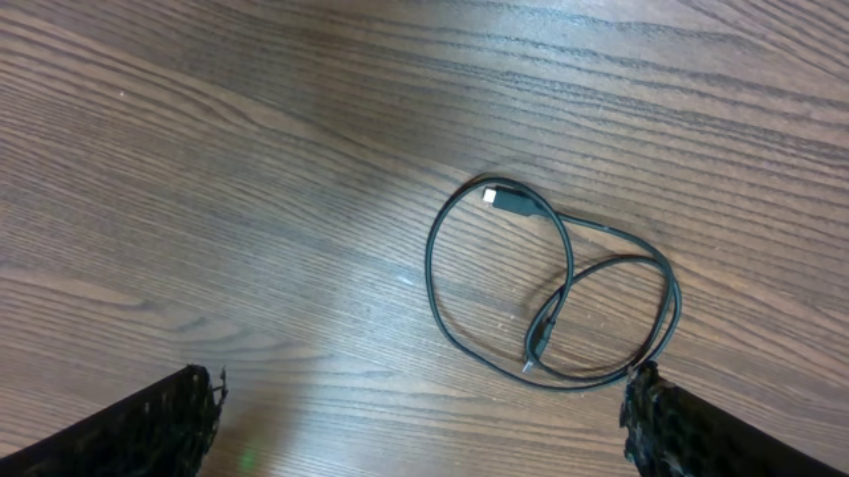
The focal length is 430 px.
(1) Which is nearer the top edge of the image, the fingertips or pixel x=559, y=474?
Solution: the fingertips
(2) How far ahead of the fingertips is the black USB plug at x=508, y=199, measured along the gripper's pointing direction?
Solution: about 17.1cm
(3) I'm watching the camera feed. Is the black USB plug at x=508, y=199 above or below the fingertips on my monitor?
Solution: above
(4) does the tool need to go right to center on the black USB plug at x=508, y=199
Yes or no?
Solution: yes
